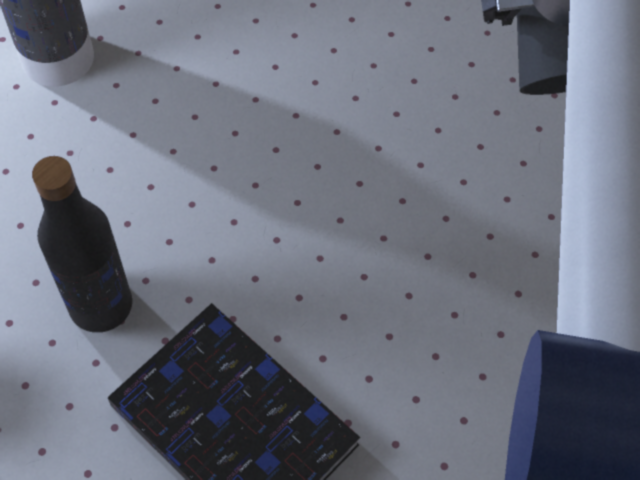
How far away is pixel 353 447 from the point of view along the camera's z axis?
1.004 meters

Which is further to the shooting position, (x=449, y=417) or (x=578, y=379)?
(x=449, y=417)

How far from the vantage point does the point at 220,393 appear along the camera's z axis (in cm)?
100.7

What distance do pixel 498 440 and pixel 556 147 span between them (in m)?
0.318

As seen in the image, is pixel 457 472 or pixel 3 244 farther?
pixel 3 244

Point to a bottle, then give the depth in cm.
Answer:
(80, 250), 92.8 cm

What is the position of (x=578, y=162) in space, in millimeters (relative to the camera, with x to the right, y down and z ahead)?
(107, -32, 473)

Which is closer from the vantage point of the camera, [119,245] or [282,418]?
[282,418]

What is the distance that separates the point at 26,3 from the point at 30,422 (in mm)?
387

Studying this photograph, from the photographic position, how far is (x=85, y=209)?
0.915 metres

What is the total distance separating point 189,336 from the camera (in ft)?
3.386

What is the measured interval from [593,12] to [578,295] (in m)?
0.167

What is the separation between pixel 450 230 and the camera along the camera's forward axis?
3.646ft

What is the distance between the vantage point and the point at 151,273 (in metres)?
1.086

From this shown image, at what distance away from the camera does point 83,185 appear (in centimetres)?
113.1

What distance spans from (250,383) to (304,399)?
0.050 metres

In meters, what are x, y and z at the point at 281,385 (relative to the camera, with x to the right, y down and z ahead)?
(-0.034, 0.128, 1.011)

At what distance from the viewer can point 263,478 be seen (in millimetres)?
971
